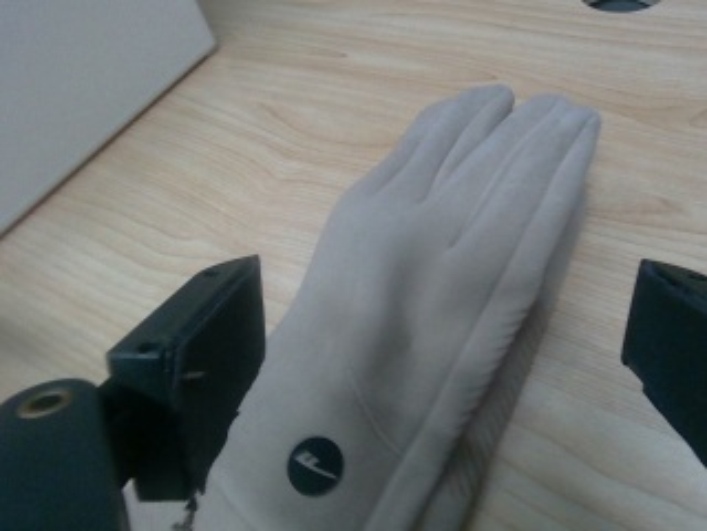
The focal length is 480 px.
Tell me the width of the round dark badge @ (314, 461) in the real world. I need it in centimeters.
1.6 cm
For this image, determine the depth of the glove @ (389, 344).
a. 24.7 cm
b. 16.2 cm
b
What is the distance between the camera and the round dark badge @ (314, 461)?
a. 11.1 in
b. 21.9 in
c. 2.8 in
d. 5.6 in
d
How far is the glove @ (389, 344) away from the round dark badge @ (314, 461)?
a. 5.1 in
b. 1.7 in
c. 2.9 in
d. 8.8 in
b
